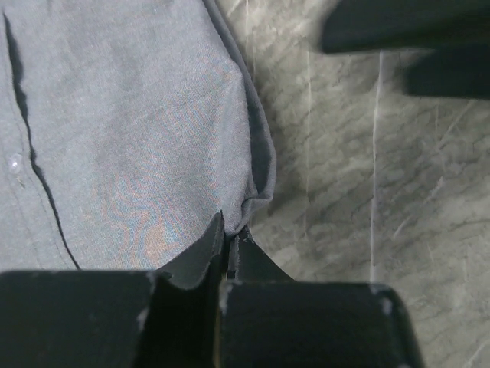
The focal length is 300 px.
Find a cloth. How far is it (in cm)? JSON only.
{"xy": [135, 136], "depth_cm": 19.7}
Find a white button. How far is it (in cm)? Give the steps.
Pixel: (16, 159)
Opposite edges: (14, 154), (14, 173)
Size in the image = 173 - 154 = 19 px
Actual size ≈ 1.4 cm
Distance = focal length · actual size / size in the image = 300 · 1.4 / 19 = 22.1 cm
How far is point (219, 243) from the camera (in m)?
0.10
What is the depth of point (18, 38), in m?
0.20
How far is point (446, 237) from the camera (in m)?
0.18
